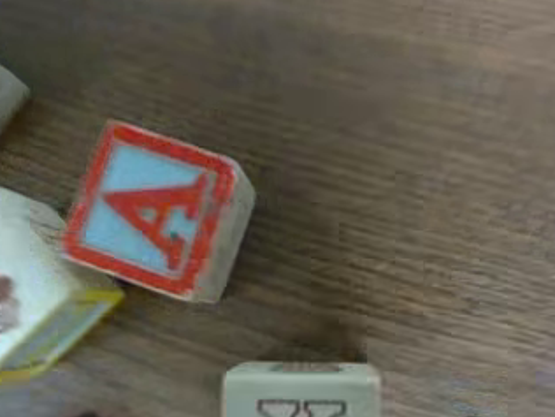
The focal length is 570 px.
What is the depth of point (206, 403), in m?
0.15
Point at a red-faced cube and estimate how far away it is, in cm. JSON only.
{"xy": [160, 217], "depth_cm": 11.9}
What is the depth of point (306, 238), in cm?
15.0
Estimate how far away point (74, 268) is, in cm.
12.6
